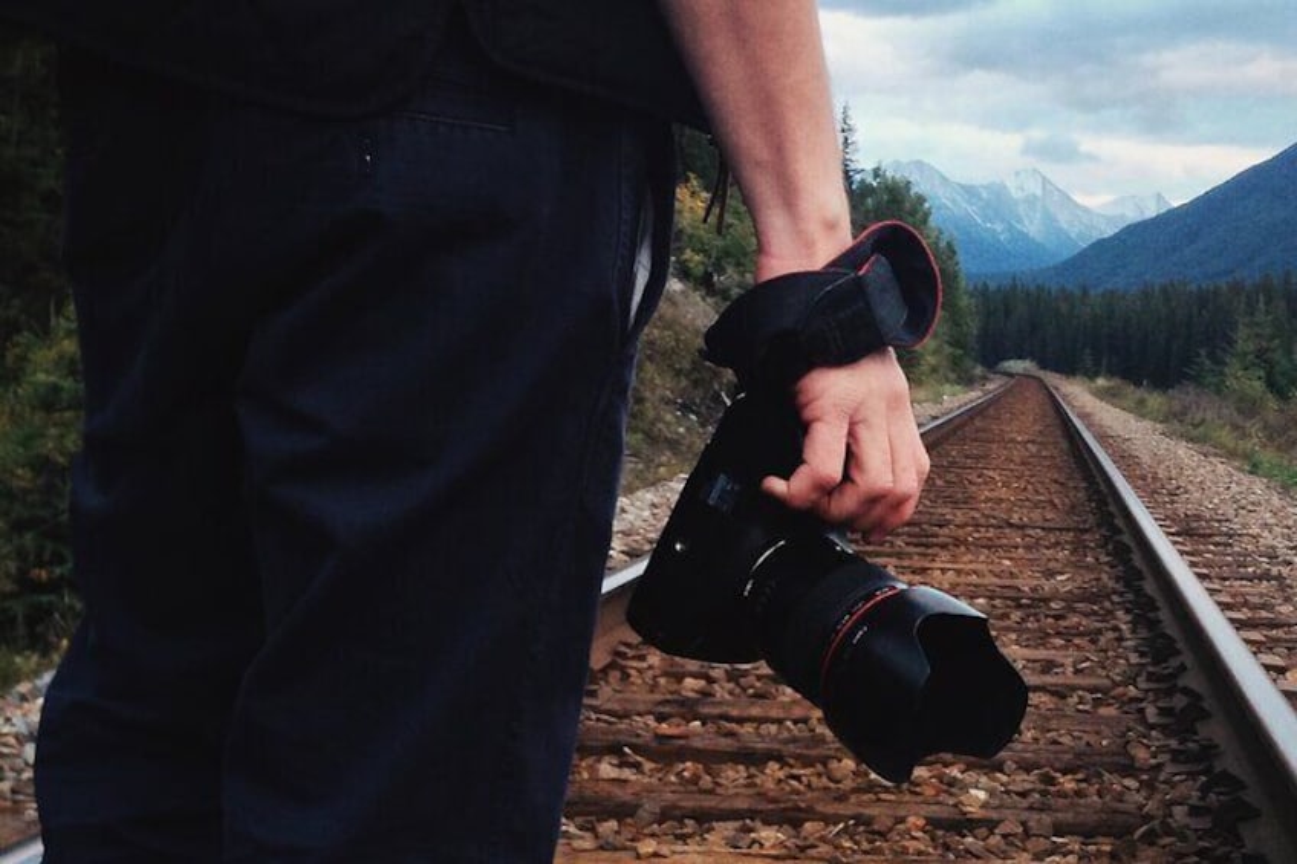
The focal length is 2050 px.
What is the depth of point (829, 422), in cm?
110.1
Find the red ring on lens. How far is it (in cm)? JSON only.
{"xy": [848, 630], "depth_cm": 116.2}
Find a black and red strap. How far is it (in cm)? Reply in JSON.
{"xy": [832, 311], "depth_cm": 111.0}
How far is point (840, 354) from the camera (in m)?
1.11
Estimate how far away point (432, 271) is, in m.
1.01
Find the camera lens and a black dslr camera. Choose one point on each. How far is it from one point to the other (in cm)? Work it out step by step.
Camera lens: pixel (883, 655), depth: about 113.5 cm
Black dslr camera: pixel (802, 561), depth: about 118.5 cm
Gap in the image plane: about 6.4 cm
Depth gap = 118.5 - 113.5 = 5.0 cm
Distance = sqrt(gap in the image plane^2 + depth gap^2) = sqrt(6.4^2 + 5.0^2) = 8.1 cm
